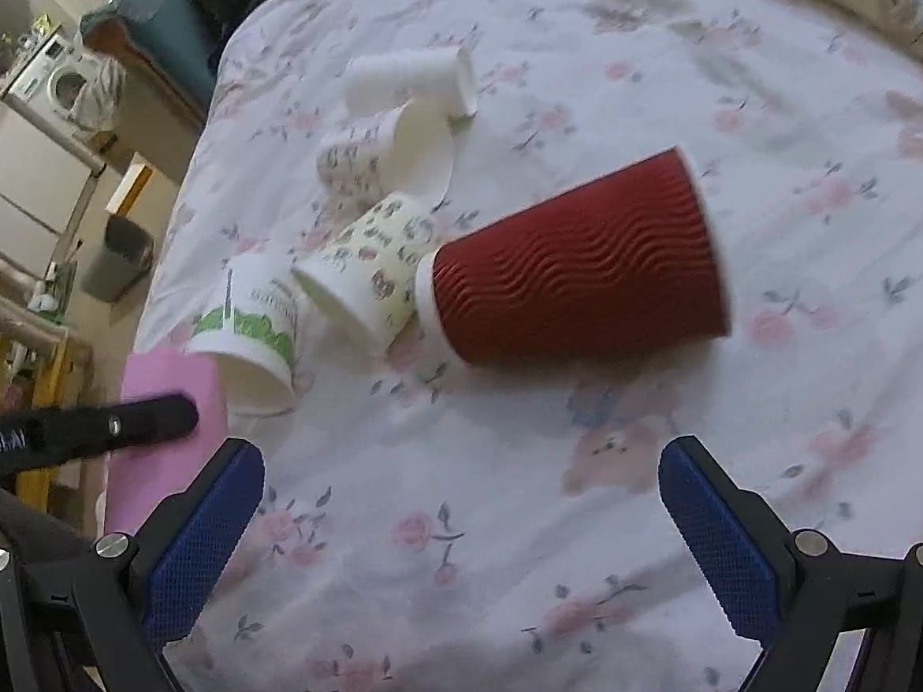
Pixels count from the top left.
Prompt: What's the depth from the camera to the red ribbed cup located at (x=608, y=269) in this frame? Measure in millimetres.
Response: About 174 millimetres.

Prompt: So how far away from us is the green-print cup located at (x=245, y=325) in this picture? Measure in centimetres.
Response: About 24.6 centimetres.

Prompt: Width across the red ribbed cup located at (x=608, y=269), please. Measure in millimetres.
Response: About 69 millimetres.

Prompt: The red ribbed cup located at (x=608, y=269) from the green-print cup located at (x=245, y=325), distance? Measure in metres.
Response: About 0.188 metres.

